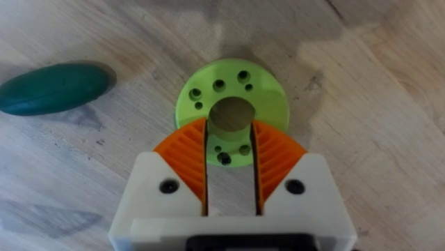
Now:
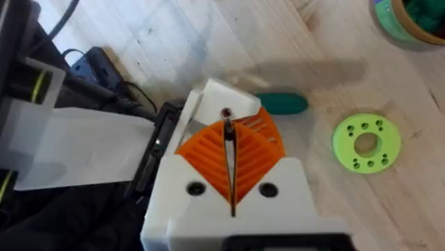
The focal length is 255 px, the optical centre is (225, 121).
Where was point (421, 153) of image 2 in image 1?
[331, 107]
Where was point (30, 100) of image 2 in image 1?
out of view
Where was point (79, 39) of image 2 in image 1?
out of view
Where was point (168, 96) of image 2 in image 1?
out of view
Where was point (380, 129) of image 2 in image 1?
[248, 87]
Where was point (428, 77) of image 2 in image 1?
out of view
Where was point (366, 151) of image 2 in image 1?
[242, 129]
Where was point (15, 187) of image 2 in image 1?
out of view
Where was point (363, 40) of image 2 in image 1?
out of view
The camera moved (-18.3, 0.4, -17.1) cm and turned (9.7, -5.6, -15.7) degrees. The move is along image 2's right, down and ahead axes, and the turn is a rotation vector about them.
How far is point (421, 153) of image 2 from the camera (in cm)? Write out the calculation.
In image 1: (331, 107)
Lens distortion: small
Corrected for the turn = (331, 107) rotated by (-9.7, 5.6, 15.7) degrees = (357, 185)
Parallax in x = 357 - 421 = -64 px
Pixels from centre = 357 - 225 = 132 px
Depth = (focal length * move right - pixels from centre * move ahead) / parallax = (255 * (-18.3) - 132 * (-17.1)) / (-64) = (-4666.5 - (-2257.2)) / (-64) = -2409.3 / (-64) = 37.6 cm
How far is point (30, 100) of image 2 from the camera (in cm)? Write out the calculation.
In image 1: out of view, so can't triangulate
Depth ≈ 13.1 cm
